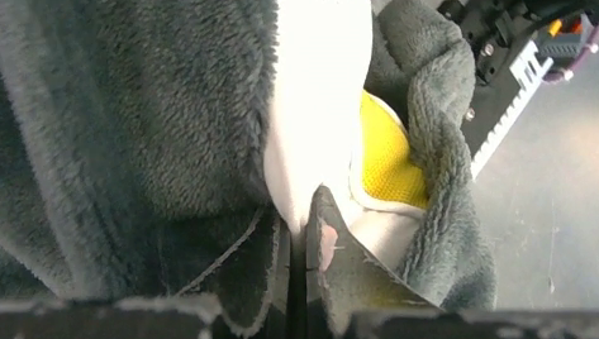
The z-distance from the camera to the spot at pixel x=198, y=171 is 120 mm.
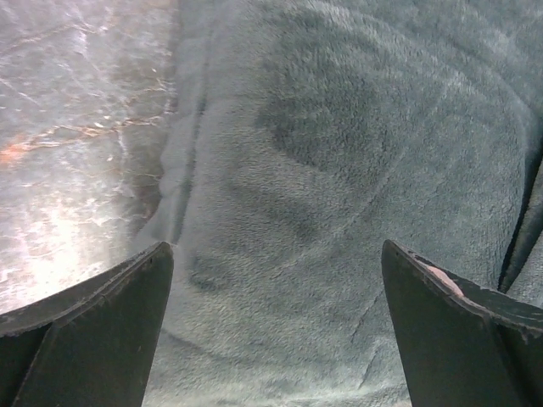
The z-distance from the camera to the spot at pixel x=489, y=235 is 205 mm.
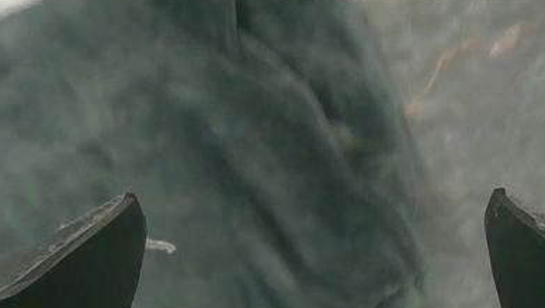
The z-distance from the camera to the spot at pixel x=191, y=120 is 408 mm.
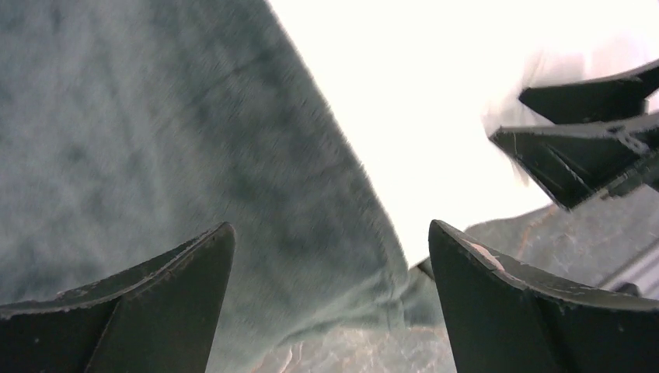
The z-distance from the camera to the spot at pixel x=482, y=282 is 95 mm.
